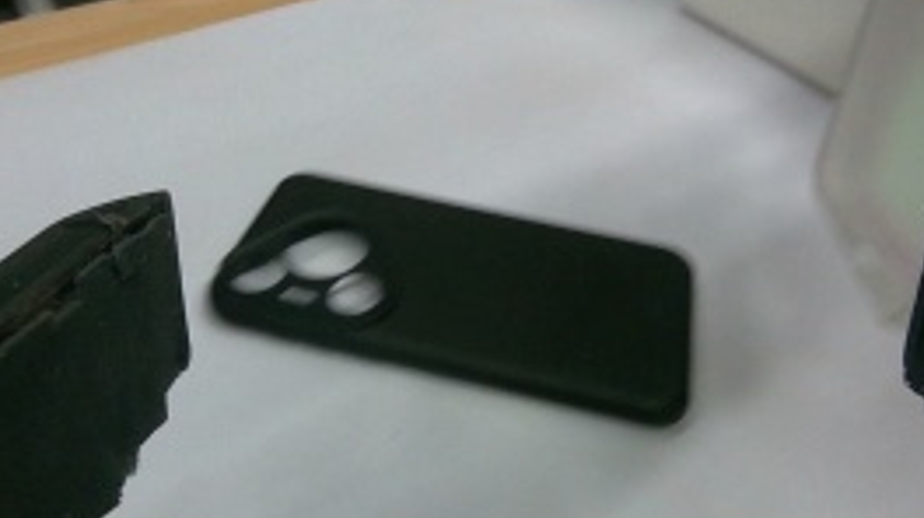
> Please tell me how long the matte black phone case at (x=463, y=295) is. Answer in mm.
About 160 mm
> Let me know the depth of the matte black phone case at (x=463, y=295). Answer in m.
About 0.264 m
